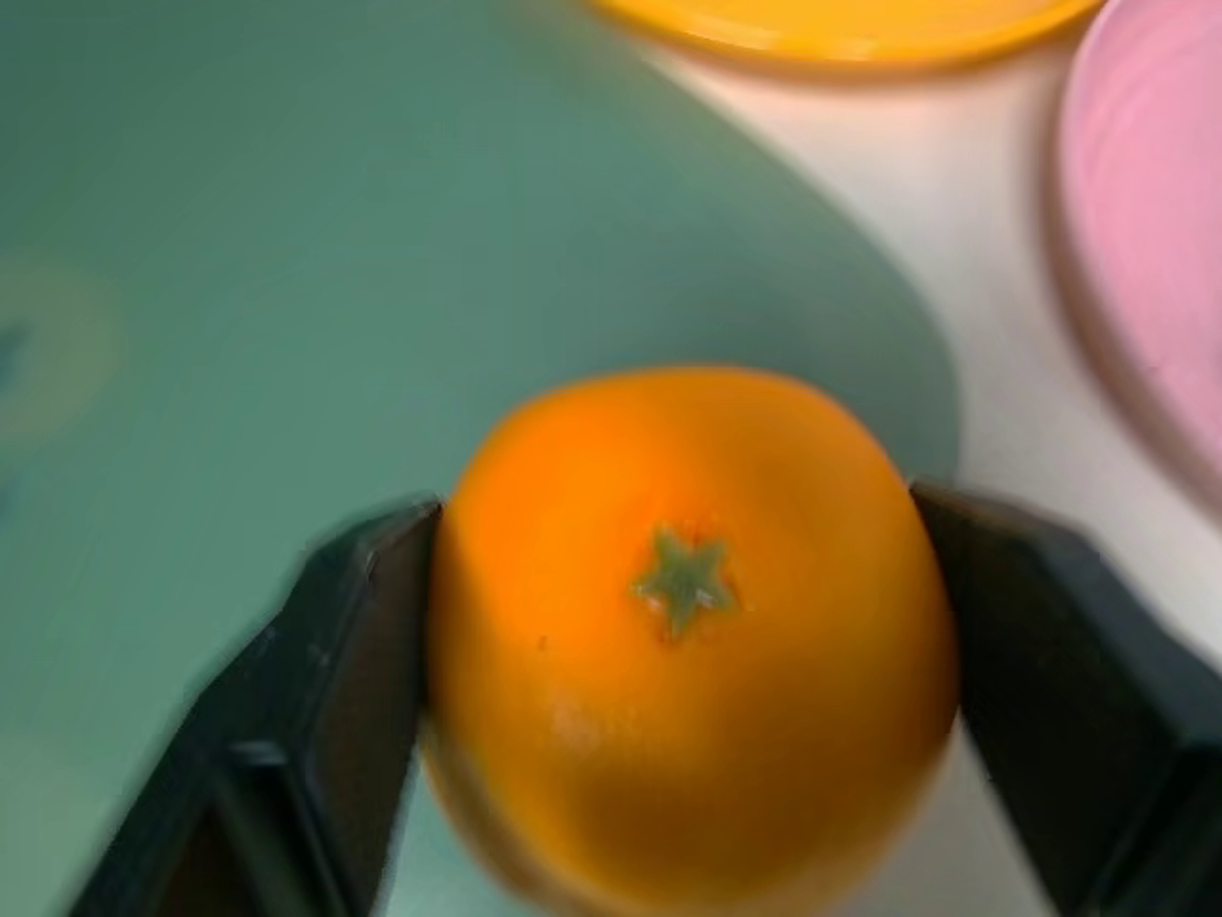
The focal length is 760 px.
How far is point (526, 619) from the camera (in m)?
0.077
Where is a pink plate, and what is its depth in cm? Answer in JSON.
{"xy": [1138, 142], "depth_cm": 17.5}
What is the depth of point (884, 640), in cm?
7.7
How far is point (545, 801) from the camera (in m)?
0.073
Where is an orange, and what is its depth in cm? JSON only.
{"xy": [694, 679], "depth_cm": 7.2}
